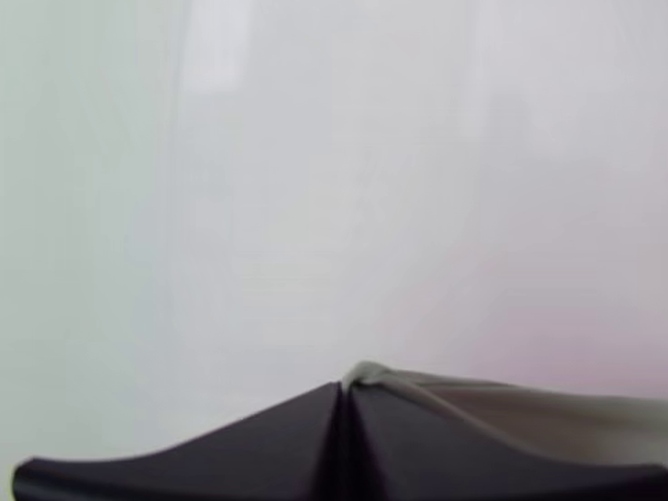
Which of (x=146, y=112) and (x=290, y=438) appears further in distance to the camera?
(x=146, y=112)

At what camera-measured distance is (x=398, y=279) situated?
40.1 cm

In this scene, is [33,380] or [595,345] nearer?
[33,380]

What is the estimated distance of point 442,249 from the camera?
39.9 centimetres

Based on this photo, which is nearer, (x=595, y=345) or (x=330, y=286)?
(x=330, y=286)

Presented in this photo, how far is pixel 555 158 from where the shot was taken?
387 millimetres

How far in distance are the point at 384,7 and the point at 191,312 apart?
0.288 meters

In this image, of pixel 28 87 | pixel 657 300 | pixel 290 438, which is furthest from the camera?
pixel 657 300

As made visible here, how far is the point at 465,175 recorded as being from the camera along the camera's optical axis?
0.381m

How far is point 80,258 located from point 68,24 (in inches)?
7.51

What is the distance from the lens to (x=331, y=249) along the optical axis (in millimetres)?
384

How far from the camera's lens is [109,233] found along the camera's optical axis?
1.154 ft

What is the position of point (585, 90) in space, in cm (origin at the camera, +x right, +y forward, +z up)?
(22.5, 37.0, 14.7)

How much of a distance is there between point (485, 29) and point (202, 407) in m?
0.410

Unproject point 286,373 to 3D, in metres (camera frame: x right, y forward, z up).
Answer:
(-0.042, 0.412, -0.108)

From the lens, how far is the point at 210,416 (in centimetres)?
41.3

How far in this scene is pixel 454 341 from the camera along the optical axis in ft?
1.410

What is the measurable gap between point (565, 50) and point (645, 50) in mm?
103

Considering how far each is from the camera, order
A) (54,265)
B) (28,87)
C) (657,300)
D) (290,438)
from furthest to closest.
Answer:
(657,300) > (54,265) > (28,87) > (290,438)

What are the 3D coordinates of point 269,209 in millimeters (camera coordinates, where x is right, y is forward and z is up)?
(-49, 367, 32)

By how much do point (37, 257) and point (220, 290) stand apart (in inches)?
6.39

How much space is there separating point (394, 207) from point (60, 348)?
0.318 m

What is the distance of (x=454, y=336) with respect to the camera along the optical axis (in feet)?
1.404
